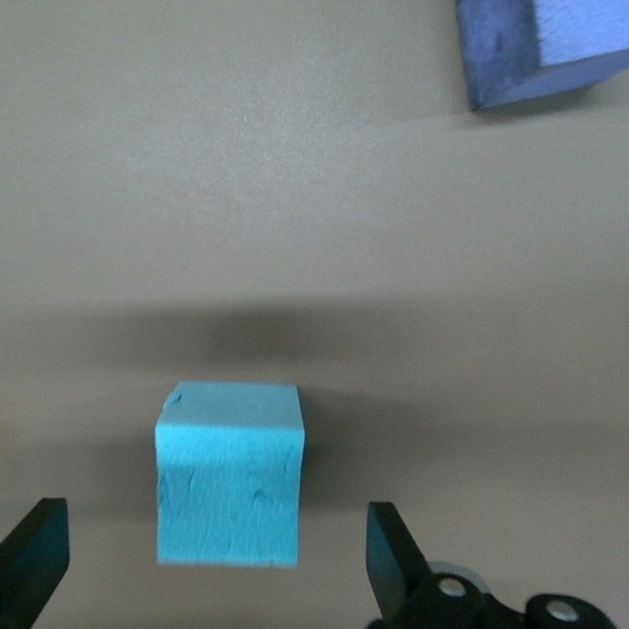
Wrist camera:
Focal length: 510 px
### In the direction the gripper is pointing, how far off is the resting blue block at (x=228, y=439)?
3 centimeters

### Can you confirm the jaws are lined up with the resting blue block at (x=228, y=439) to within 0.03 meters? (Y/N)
Y

